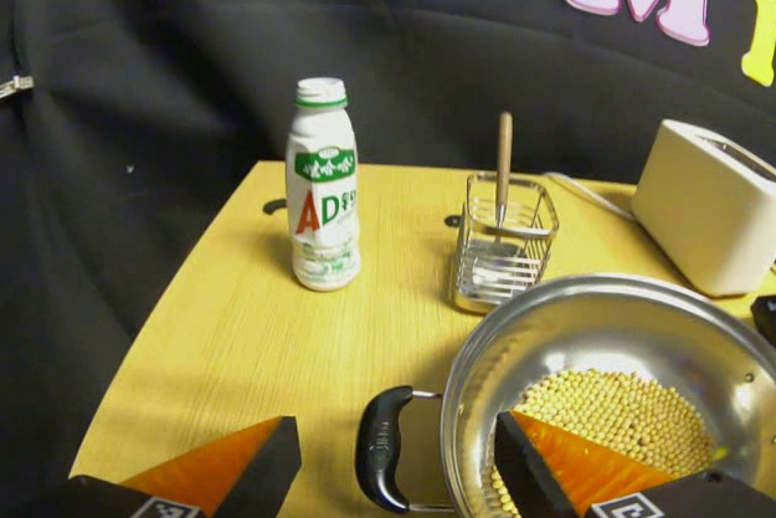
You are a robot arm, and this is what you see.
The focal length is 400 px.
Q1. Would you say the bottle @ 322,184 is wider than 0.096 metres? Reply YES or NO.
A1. NO

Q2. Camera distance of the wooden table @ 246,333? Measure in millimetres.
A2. Estimated at 295 millimetres.

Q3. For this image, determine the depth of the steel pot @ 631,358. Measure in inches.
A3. The depth is 10.8 inches.

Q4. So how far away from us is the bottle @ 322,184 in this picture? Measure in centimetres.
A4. I'd estimate 28.7 centimetres.

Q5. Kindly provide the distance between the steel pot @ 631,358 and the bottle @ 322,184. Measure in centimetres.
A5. That's roughly 28.8 centimetres.

